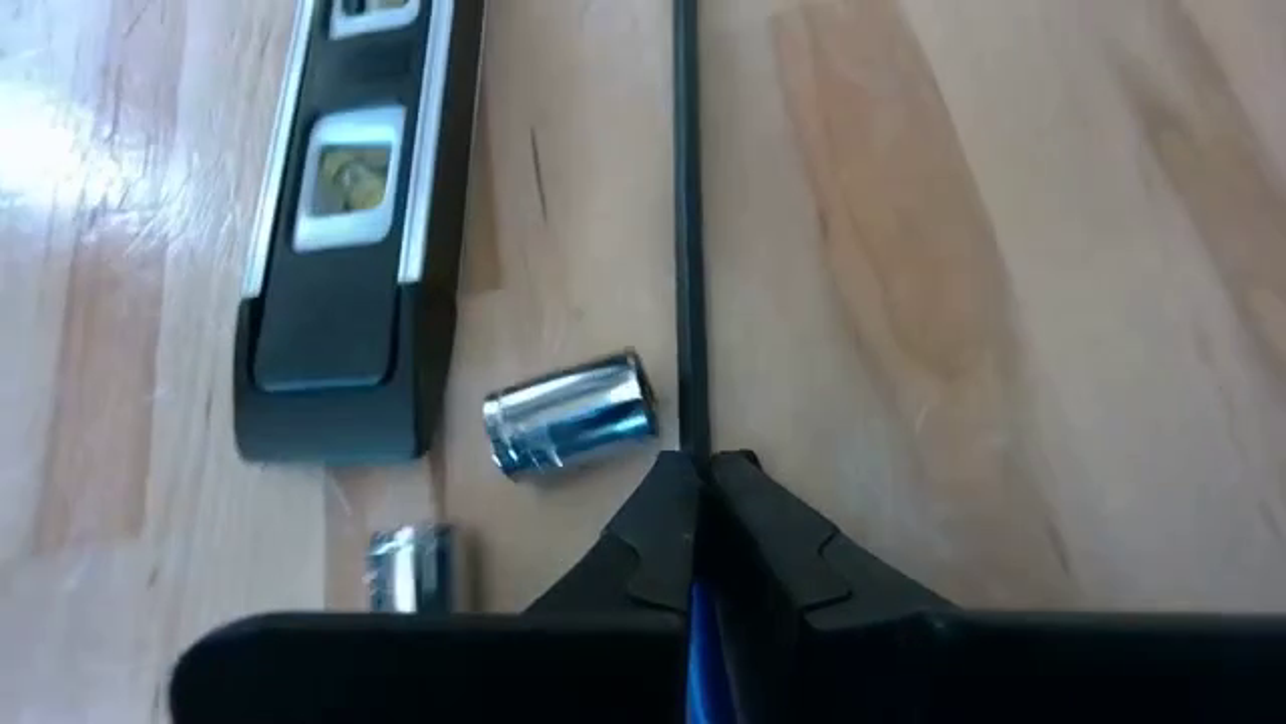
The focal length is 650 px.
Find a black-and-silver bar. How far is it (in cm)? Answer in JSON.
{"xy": [346, 322], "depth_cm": 12.0}
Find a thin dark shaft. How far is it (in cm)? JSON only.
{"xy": [690, 222], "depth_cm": 12.5}
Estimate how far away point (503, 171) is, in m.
0.140
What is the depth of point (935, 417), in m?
0.105
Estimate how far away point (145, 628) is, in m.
0.128
